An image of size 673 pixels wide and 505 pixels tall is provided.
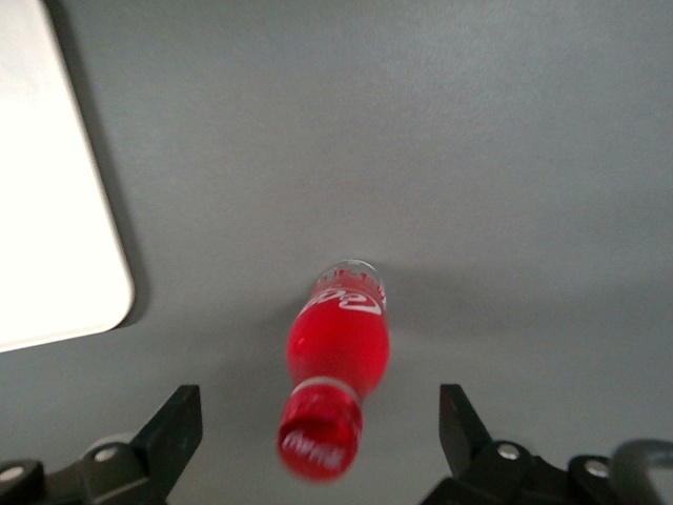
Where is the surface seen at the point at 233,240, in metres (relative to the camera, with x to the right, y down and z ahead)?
(-0.078, -0.009, 0.296)

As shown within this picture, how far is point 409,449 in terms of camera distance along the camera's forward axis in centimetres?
31.7

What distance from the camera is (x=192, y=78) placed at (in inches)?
10.94

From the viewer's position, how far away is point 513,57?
0.266m

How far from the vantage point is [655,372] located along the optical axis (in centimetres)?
29.8

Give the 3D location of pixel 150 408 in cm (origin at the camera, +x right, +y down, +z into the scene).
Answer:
(-15.2, 12.4, 32.1)

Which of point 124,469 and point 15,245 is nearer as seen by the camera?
point 124,469

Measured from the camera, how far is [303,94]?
0.277m

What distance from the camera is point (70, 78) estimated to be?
0.281 metres

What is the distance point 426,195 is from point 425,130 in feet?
0.144

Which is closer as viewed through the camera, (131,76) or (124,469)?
(124,469)

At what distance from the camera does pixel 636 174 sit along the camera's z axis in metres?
0.275

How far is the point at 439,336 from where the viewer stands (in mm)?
301

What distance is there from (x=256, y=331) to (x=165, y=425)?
0.642 ft

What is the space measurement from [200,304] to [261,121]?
5.59 inches

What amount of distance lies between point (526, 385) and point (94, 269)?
337 mm

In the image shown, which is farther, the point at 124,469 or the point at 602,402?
the point at 602,402

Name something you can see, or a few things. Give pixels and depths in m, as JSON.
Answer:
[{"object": "bottle", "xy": [339, 352], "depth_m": 0.160}]
